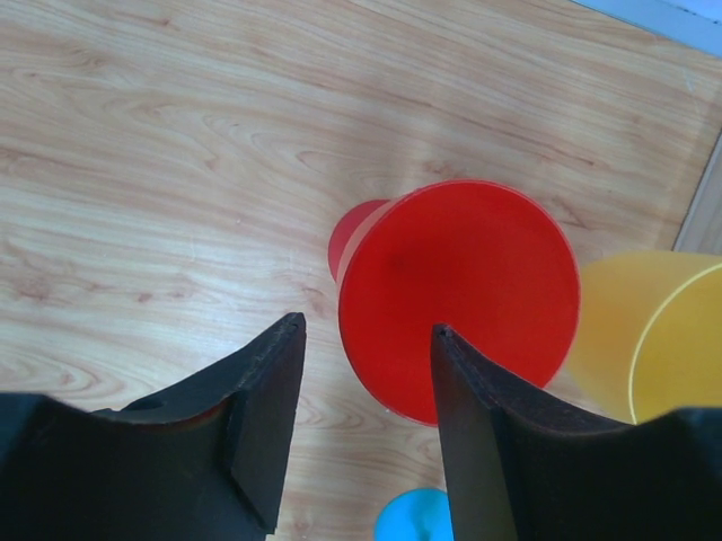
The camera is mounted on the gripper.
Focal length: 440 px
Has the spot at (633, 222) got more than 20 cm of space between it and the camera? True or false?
true
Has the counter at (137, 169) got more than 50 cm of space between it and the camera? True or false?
false
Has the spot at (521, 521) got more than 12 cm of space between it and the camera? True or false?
false
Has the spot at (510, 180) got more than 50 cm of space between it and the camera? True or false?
false
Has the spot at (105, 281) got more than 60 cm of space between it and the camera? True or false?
false
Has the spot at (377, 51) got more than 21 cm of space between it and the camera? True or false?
true
